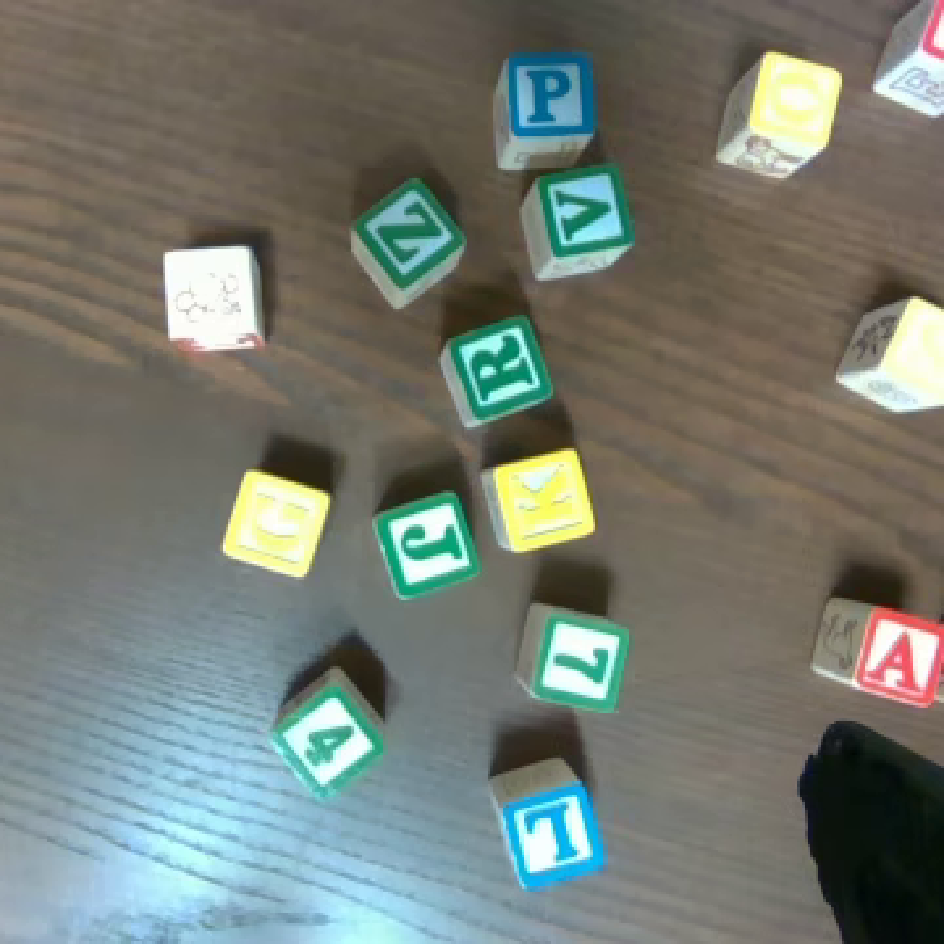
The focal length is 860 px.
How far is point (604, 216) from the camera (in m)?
0.296
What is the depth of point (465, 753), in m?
0.319
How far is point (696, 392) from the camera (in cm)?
32.6
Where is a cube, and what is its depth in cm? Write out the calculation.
Position in the image: (782, 103)
Endpoints: (727, 102), (831, 130)
Apparent size = √((831 − 727)² + (130 − 102)²) = 108 px
Real size ≈ 3.8 cm
Distance from the camera = focal length × real size ÷ apparent size = 860 × 3.8 ÷ 108 = 30.3 cm
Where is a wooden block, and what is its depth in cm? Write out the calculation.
Position in the image: (410, 237)
Endpoints: (367, 274), (446, 214)
Apparent size = √((446 − 367)² + (274 − 214)²) = 99 px
Real size ≈ 3.4 cm
Distance from the camera = focal length × real size ÷ apparent size = 860 × 3.4 ÷ 99 = 29.5 cm
